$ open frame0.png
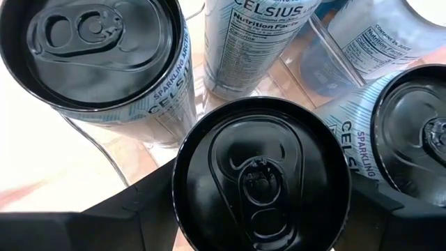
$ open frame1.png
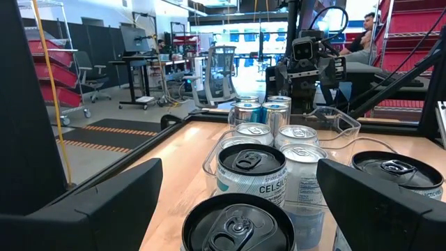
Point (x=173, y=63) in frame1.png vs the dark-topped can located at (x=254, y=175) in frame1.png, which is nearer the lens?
Checking point (x=173, y=63) in frame1.png against the dark-topped can located at (x=254, y=175) in frame1.png, the one with less depth is the dark-topped can located at (x=254, y=175) in frame1.png.
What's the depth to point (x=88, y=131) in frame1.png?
The z-distance from the camera to point (x=88, y=131) in frame1.png is 347.3 centimetres.
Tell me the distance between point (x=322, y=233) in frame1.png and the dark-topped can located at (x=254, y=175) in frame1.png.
The vector from point (x=322, y=233) in frame1.png to the dark-topped can located at (x=254, y=175) in frame1.png has a length of 22.8 centimetres.
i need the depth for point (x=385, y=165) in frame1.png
The range from the camera to point (x=385, y=165) in frame1.png is 16.7 centimetres.
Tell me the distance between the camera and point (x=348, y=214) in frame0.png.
The camera is separated from point (x=348, y=214) in frame0.png by 7.1 centimetres.
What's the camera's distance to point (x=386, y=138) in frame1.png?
The depth at point (x=386, y=138) in frame1.png is 64.3 centimetres.
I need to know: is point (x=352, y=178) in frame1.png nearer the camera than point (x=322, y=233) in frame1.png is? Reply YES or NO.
YES
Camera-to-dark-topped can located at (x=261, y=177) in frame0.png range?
The photo places the dark-topped can located at (x=261, y=177) in frame0.png at a depth of 7.1 centimetres.
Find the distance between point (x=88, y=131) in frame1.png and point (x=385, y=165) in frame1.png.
Measured in 3D, the distance from point (x=88, y=131) in frame1.png to point (x=385, y=165) in frame1.png is 398.6 centimetres.
